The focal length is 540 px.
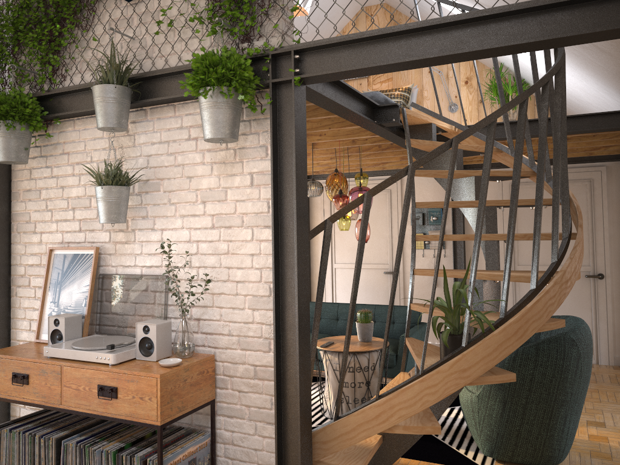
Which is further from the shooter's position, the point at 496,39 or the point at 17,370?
the point at 17,370

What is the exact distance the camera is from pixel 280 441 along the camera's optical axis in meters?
2.63

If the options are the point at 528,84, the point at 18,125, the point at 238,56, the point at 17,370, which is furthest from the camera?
the point at 528,84

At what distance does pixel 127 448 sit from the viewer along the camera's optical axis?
2.63m

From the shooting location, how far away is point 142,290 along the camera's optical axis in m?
3.09

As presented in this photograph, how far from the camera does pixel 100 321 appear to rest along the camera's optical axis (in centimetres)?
320

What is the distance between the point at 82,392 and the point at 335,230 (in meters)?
5.30

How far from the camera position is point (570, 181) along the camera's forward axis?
21.0 feet

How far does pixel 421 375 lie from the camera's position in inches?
104

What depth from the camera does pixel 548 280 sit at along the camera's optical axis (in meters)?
2.86

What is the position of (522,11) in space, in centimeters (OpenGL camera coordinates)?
(87, 81, -220)

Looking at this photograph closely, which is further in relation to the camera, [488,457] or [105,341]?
[488,457]

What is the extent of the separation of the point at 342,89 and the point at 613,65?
1.94 metres

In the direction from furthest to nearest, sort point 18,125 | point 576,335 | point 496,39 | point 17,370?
point 576,335, point 18,125, point 17,370, point 496,39

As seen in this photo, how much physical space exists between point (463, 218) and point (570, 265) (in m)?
4.03

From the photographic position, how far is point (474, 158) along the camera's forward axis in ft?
19.8

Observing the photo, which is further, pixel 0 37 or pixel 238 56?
pixel 0 37

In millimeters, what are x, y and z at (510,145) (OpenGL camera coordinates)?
(1563, 504, -4177)

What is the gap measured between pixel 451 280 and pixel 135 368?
5172mm

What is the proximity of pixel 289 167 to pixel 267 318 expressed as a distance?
0.78 m

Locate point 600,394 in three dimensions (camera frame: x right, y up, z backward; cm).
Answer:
(277, -176, -512)

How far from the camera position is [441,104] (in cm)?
708

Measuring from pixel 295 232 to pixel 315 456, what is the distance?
1.17m
